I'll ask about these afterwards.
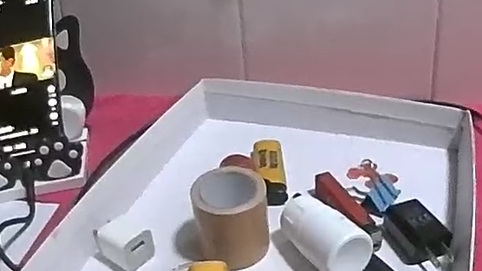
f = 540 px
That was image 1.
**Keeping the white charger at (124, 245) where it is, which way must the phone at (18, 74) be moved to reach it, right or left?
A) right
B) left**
A

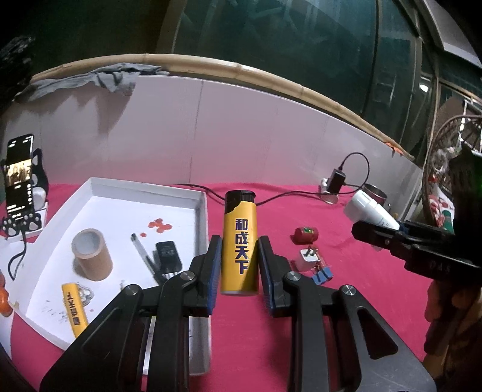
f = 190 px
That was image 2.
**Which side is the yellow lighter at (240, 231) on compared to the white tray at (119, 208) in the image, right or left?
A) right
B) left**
A

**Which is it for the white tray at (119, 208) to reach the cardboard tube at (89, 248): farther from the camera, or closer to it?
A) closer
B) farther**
A

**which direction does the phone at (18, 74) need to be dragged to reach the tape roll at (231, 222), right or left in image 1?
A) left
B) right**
B

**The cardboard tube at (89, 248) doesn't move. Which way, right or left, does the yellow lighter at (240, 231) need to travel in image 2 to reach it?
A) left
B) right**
A

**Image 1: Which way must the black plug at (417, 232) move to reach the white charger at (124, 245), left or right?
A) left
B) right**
A

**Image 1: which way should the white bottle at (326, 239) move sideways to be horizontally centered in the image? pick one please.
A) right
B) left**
B

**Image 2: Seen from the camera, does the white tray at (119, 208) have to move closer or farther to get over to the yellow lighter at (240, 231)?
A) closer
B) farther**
A

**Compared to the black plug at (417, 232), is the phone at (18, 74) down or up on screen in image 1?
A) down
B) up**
B

